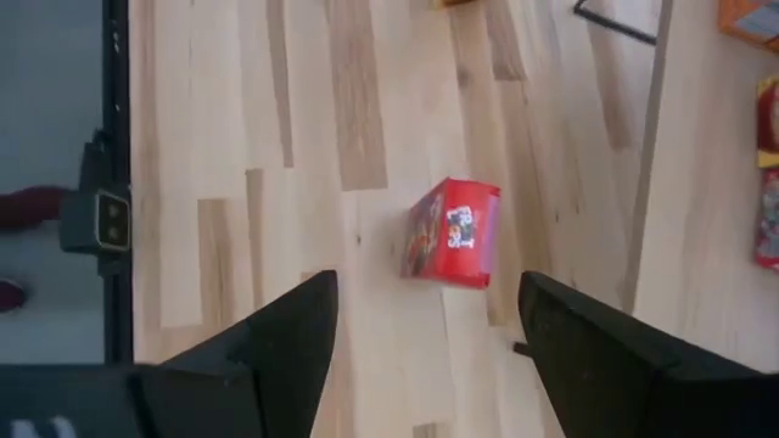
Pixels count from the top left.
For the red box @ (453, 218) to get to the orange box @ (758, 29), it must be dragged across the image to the right.
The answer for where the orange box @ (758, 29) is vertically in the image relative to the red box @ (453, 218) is up.
